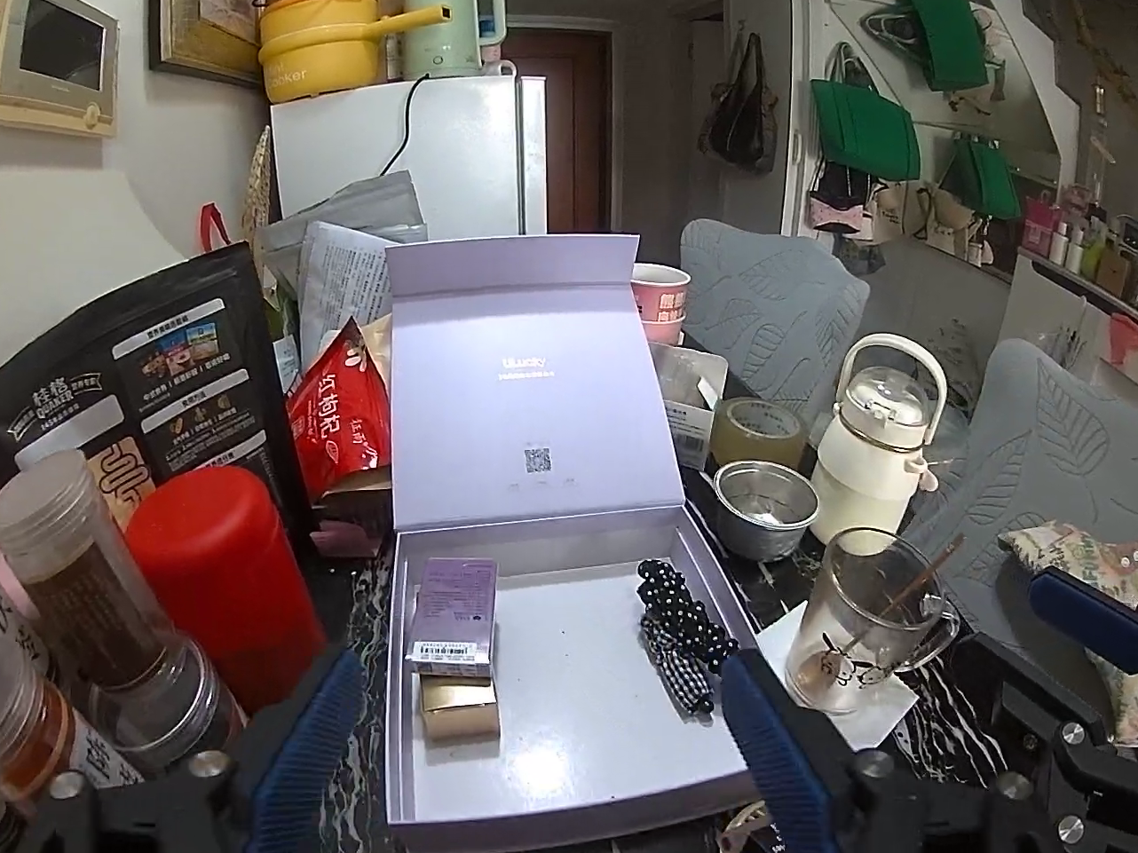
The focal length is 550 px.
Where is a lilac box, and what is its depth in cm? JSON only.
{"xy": [531, 442], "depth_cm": 41.7}
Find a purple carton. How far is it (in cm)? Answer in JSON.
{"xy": [452, 626], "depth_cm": 32.1}
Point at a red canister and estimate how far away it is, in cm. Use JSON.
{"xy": [206, 538], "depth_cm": 24.8}
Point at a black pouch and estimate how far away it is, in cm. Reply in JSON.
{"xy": [156, 377], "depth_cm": 28.8}
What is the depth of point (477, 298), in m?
0.461
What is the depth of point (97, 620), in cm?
17.5
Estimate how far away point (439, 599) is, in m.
0.337
